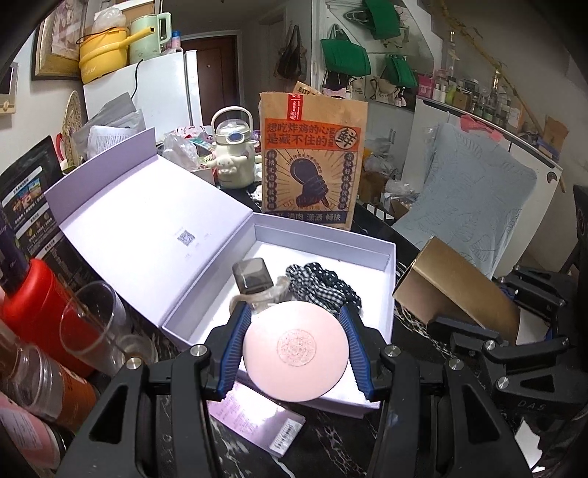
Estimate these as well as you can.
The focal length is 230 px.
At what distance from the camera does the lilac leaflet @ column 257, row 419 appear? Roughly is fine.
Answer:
17 centimeters
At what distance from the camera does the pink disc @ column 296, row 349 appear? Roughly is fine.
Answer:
9 centimeters
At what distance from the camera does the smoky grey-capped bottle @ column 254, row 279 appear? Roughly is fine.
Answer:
27 centimeters
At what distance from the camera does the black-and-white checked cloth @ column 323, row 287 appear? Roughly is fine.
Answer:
26 centimeters
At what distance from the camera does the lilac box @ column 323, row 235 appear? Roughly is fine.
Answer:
33 centimeters
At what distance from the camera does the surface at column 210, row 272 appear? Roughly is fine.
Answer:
27 centimeters
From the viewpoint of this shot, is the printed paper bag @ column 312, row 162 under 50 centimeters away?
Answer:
yep
